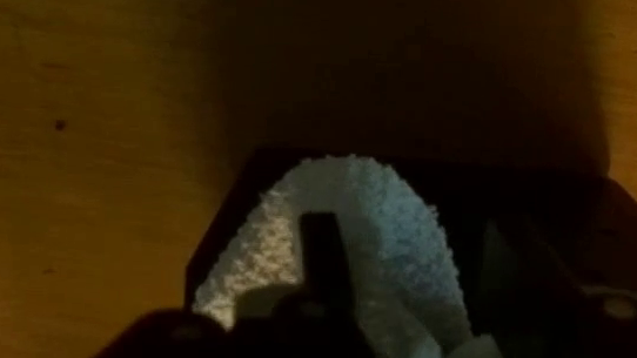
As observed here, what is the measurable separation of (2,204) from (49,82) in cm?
5.8

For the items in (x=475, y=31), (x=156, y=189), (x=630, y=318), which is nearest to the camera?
(x=630, y=318)

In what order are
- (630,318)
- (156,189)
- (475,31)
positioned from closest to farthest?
(630,318)
(475,31)
(156,189)

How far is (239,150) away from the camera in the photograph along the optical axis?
341 millimetres

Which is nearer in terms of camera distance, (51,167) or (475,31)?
(475,31)

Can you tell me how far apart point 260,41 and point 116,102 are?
0.063 metres

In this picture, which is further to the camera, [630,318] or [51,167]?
[51,167]

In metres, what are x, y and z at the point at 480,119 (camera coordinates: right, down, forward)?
(0.061, -0.023, 0.330)

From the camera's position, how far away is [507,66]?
0.324 metres

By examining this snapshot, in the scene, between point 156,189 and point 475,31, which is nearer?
point 475,31

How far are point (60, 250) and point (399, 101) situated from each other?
15.4cm

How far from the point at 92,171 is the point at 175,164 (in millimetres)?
35

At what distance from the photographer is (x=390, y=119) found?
33.3cm

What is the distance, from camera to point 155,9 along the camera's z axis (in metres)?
0.327

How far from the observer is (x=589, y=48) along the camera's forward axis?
1.051 feet

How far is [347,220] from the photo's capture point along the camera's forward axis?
188 millimetres

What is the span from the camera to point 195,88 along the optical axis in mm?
335

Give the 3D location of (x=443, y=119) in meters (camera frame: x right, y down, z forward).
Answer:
(0.047, -0.023, 0.331)

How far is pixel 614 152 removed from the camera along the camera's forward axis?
0.330 meters

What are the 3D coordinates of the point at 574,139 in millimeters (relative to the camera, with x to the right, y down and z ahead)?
(95, -15, 330)

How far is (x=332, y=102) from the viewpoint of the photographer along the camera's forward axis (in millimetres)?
333

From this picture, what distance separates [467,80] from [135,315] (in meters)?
0.169

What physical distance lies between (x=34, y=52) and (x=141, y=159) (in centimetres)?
6.0
